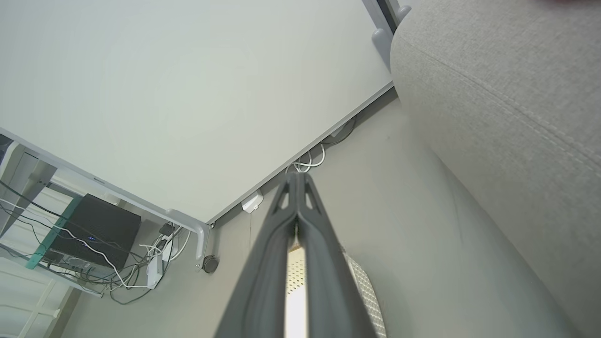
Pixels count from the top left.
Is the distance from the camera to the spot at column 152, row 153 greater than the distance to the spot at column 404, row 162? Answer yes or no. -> Yes
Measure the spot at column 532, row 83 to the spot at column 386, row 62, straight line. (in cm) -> My estimate is 54.8 cm.
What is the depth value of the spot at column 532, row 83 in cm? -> 16.6 cm from the camera.
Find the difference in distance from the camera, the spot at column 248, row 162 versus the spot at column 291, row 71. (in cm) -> Roughly 17.7 cm.
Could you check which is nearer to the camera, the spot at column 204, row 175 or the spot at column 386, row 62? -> The closer one is the spot at column 386, row 62.
